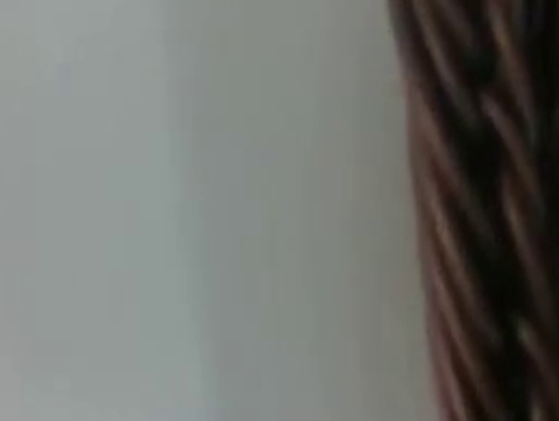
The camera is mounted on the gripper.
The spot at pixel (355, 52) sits 23.3 cm from the camera.
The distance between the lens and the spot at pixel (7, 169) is 22.2 cm.
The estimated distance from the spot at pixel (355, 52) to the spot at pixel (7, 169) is 6.2 cm.
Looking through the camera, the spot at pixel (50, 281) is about 22.1 cm away.
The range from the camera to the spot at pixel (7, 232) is 22.1 cm.
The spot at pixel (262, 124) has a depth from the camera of 22.9 cm.
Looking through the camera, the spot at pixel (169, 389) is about 22.1 cm away.
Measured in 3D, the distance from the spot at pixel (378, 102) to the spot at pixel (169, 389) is 6.1 cm.
